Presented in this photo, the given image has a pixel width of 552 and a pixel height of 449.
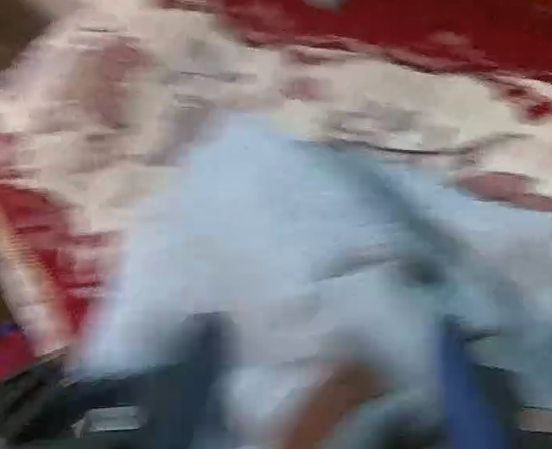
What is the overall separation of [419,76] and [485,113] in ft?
0.275

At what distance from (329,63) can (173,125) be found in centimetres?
19.5

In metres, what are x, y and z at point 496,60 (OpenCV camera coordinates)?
(0.178, -0.133, 0.350)

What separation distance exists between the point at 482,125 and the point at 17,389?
12.57 inches

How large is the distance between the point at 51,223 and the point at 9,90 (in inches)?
11.83

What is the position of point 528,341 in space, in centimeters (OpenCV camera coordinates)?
(9.4, 4.5, 16.2)

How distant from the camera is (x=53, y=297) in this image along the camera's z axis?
1.577 feet

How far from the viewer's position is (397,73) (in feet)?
1.261

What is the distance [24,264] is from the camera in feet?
1.771

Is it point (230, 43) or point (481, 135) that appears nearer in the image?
point (481, 135)

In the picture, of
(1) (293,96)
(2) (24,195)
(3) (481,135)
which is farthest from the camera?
(2) (24,195)

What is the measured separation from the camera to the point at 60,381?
0.219 metres

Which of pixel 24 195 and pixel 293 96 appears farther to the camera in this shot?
pixel 24 195

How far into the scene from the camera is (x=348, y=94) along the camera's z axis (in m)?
0.397

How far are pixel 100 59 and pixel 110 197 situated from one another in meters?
0.206

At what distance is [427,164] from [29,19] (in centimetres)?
158.7

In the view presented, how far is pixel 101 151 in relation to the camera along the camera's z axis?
0.567 meters

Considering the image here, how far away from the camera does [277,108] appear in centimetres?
44.4

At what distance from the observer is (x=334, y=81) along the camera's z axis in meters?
0.426

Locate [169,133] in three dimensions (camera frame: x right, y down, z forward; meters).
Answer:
(-0.122, -0.101, 0.536)

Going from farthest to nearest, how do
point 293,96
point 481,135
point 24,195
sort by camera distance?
1. point 24,195
2. point 293,96
3. point 481,135

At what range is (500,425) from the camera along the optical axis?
0.256 feet
